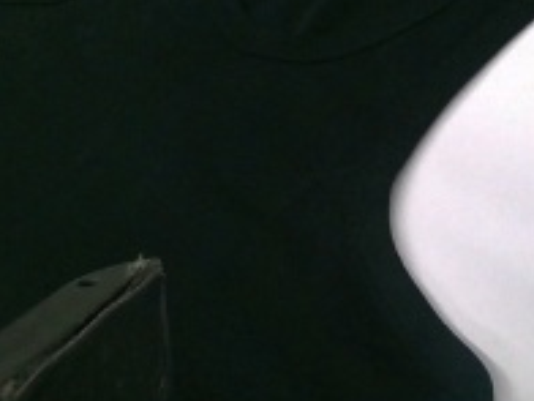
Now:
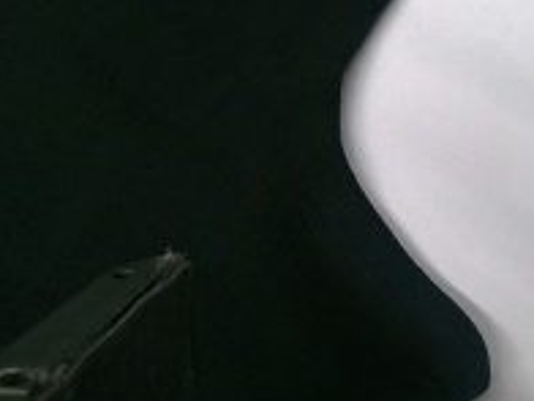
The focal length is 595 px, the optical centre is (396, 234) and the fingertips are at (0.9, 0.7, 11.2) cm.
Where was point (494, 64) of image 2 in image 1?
[501, 183]
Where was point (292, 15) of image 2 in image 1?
[355, 138]
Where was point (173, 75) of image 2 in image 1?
[265, 177]
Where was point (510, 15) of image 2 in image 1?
[512, 148]
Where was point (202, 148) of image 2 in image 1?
[288, 233]
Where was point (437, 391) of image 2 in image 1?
out of view
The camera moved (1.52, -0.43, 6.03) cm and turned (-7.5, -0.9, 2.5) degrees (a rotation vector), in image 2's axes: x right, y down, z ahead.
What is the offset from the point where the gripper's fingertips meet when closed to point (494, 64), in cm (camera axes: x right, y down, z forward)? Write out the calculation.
Same point in image 1: (501, 183)
Lens distortion: small
Without the rotation = (501, 183) rotated by (7.5, 0.9, -2.5) degrees = (509, 98)
Parallax in y = 98 - 64 = 34 px
Pixels from centre = 98 - 234 = -136 px
Depth = (focal length · move down - pixels from centre · move ahead) / parallax = (595 · (-0.43) - (-136) · 6.03) / 34 = (-255.85 - (-820.08)) / 34 = 564.23 / 34 = 16.6 cm
Right of the camera = (x - centre x) · depth / focal length = (494 - 396) · 16.6 / 595 = 2.7 cm
Down from the camera = (y - centre y) · depth / focal length = (64 - 234) · 16.6 / 595 = -4.7 cm
Offset = (right, down, depth) - fingertips = (2.7, -4.7, 16.6) - (0.9, 0.7, 11.2) = (1.8, -5.4, 5.4) cm
Between the fingers? no
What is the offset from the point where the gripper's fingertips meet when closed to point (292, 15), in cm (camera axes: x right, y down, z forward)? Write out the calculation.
Same point in image 1: (355, 138)
Lens distortion: small
Without the rotation = (355, 138) rotated by (7.5, 0.9, -2.5) degrees = (357, 58)
Parallax in x = 357 - 292 = 65 px
Pixels from centre = 357 - 396 = -39 px
Depth = (focal length · move right - pixels from centre · move ahead) / parallax = (595 · 1.52 - (-39) · 6.03) / 65 = (904.4 - (-235.17)) / 65 = 1139.57 / 65 = 17.5 cm
Right of the camera = (x - centre x) · depth / focal length = (292 - 396) · 17.5 / 595 = -3.1 cm
Down from the camera = (y - centre y) · depth / focal length = (15 - 234) · 17.5 / 595 = -6.4 cm
Offset = (right, down, depth) - fingertips = (-3.1, -6.4, 17.5) - (0.9, 0.7, 11.2) = (-4.0, -7.1, 6.3) cm
Between the fingers? no
